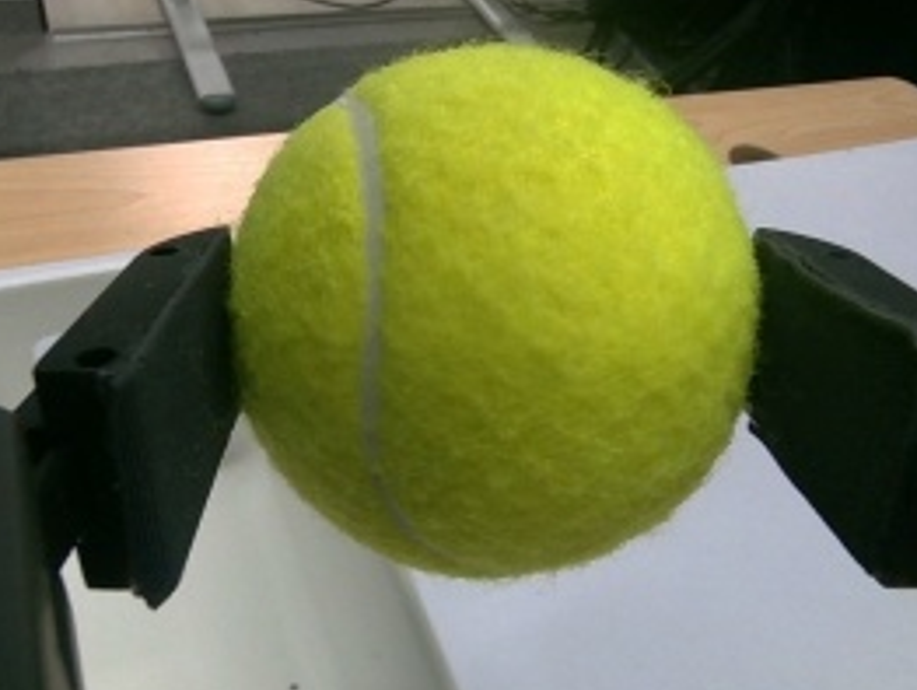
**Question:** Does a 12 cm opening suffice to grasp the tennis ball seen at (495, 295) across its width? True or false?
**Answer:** true

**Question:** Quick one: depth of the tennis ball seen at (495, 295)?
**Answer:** ~7.9 cm

